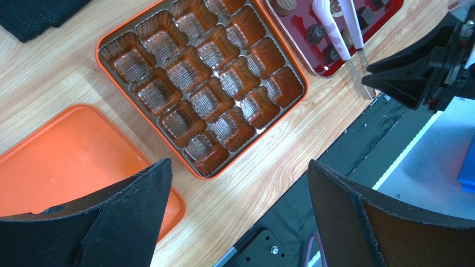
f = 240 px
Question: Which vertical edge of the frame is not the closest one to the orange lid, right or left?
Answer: right

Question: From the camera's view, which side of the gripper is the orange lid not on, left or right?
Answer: right

